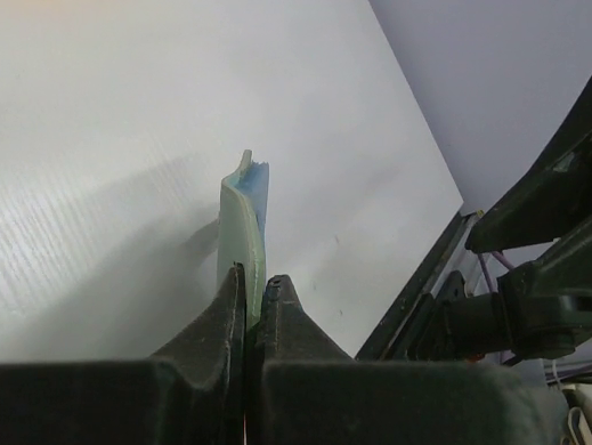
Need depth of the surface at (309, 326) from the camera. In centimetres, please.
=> 9.6cm
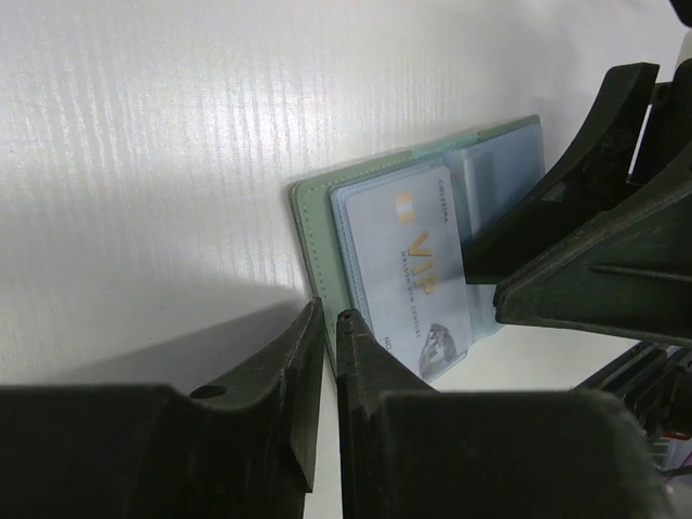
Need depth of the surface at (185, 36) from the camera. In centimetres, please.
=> 12.0cm
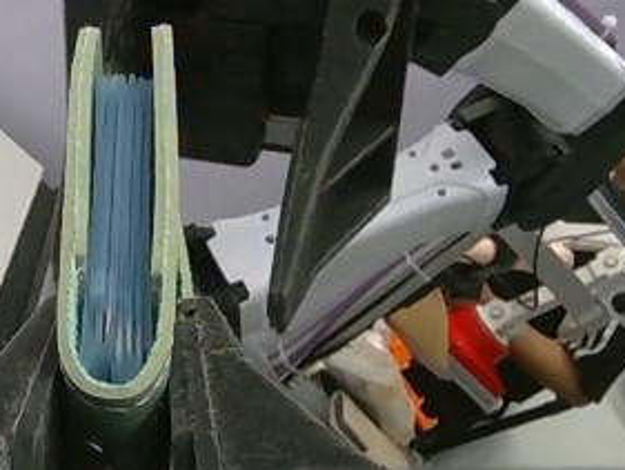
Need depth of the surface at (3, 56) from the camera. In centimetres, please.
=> 75.9cm
